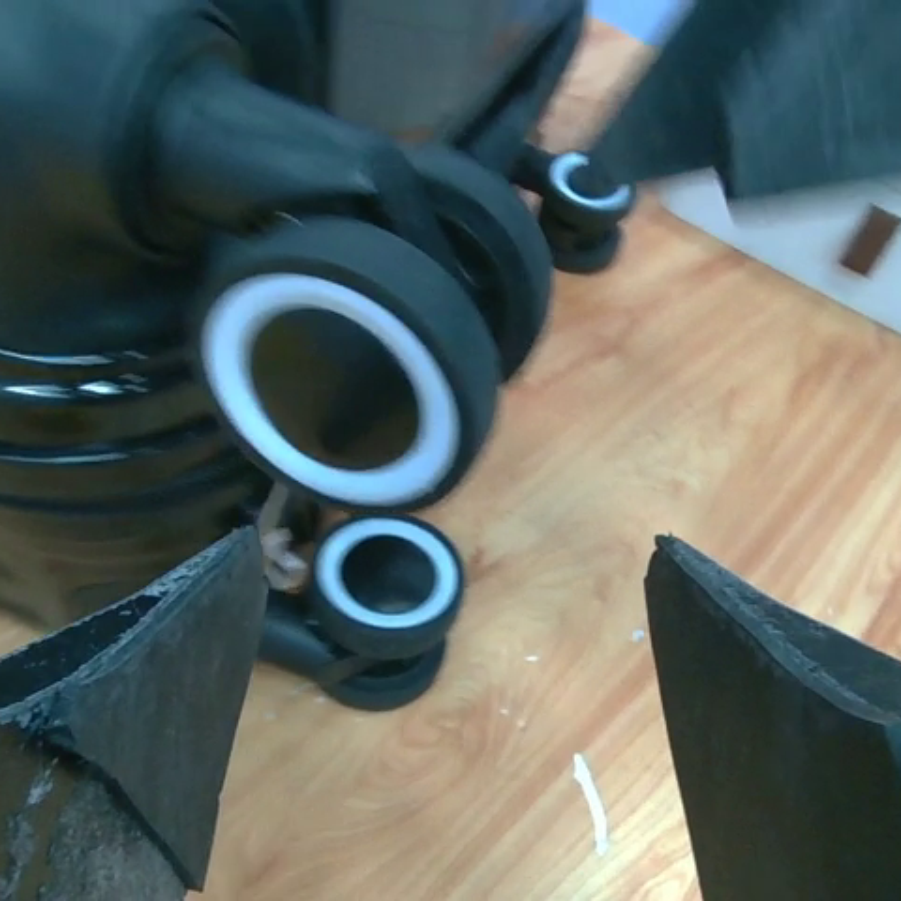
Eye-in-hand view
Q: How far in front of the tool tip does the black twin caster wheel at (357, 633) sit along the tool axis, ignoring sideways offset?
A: 3.7 cm
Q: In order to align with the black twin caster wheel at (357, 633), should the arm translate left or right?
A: left
